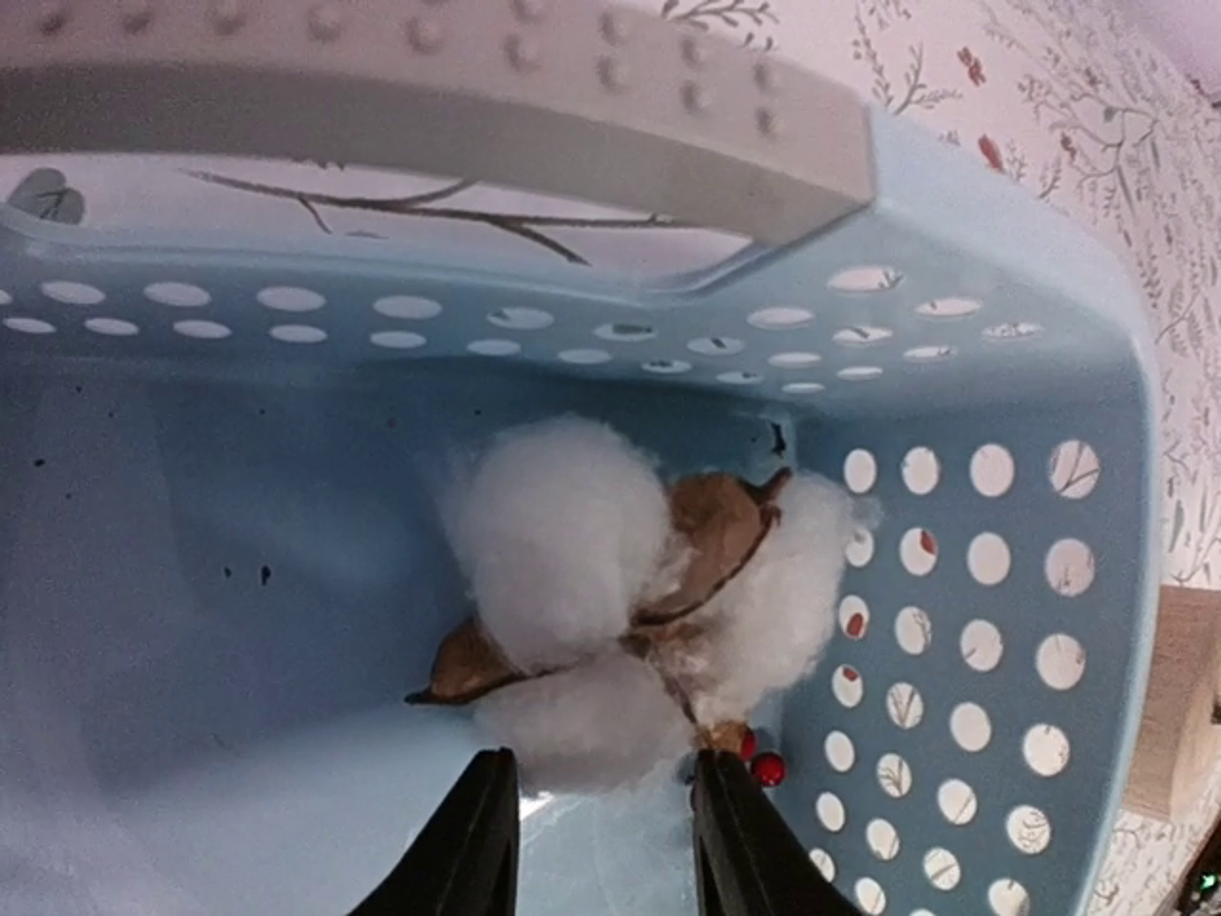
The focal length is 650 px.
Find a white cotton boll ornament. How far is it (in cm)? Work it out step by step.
Position in the image: (561, 514)
Edges: (526, 428), (604, 643)
Size in the image = sqrt((604 - 526)^2 + (643 - 428)^2) = 229 px
True size ≈ 3.4 cm
Depth = focal length * true size / size in the image = 650 * 3.4 / 229 = 9.7 cm
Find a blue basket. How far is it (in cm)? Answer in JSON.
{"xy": [235, 586], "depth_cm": 9.8}
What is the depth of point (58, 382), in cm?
8.6
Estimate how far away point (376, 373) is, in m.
0.108
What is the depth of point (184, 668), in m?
0.094
